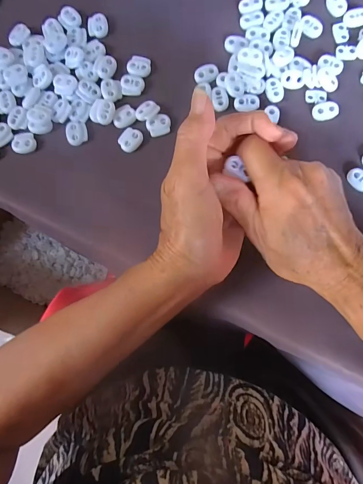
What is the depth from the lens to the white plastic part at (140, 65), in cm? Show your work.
Opposite edges: (126, 66), (151, 66)
Real span across the view ≈ 2.3 cm
Span in the image = 151 − 126 = 25 px
Focal length ≈ 320 px
Distance from the camera = focal length × real span ÷ span in the image = 320 × 2.3 ÷ 25 = 29.4 cm
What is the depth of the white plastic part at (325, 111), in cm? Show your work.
Opposite edges: (311, 111), (339, 111)
Real span across the view ≈ 2.5 cm
Span in the image = 339 − 311 = 28 px
Distance from the camera = focal length × real span ÷ span in the image = 320 × 2.5 ÷ 28 = 28.6 cm
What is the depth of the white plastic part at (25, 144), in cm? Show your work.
Opposite edges: (11, 143), (37, 143)
Real span across the view ≈ 2.4 cm
Span in the image = 37 − 11 = 26 px
Distance from the camera = focal length × real span ÷ span in the image = 320 × 2.4 ÷ 26 = 29.5 cm
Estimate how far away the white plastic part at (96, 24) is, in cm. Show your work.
Opposite edges: (98, 13), (98, 39)
Real span across the view ≈ 2.5 cm
Span in the image = 39 − 13 = 26 px
Distance from the camera = focal length × real span ÷ span in the image = 320 × 2.5 ÷ 26 = 30.8 cm
